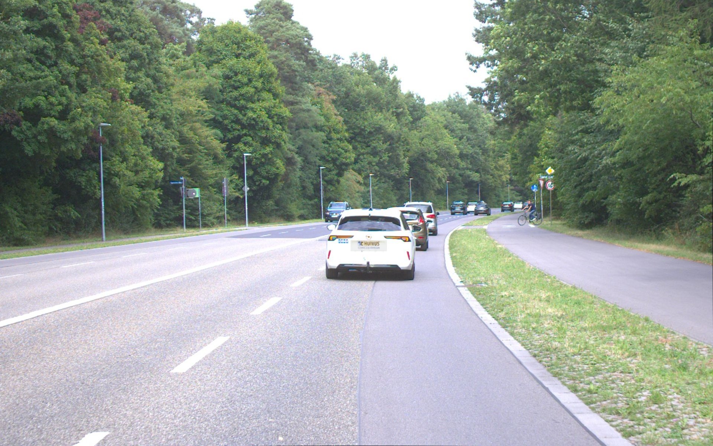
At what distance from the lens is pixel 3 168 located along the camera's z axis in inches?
1936

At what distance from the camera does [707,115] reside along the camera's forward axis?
3887cm

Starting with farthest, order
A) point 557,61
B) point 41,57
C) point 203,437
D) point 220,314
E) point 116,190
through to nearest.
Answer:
point 116,190 → point 557,61 → point 41,57 → point 220,314 → point 203,437

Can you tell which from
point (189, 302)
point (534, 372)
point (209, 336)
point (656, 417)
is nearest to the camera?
point (656, 417)

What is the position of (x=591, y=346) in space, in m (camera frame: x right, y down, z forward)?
(2.48, 1.33, 13.30)

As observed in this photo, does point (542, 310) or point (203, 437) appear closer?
point (203, 437)

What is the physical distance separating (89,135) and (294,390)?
41936 mm

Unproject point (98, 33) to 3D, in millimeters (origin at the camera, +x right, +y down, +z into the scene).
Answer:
(-10606, -7653, 52914)

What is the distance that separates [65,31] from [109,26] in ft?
37.9

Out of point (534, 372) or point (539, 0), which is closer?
point (534, 372)

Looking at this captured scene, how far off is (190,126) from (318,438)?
7093 centimetres

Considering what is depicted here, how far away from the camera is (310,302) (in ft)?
63.8

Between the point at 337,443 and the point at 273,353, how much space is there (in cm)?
475

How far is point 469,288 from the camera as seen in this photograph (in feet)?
77.8

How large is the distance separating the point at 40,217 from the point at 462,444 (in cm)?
4856

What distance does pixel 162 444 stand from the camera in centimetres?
792

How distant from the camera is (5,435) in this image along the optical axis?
26.7 ft

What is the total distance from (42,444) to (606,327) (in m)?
8.77

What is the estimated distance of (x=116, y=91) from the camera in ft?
195

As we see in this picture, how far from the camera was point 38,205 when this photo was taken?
181 feet

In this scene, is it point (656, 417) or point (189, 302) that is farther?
point (189, 302)

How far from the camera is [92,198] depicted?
62.4 meters

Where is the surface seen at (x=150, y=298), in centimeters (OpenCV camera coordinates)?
(-323, 125, 2015)
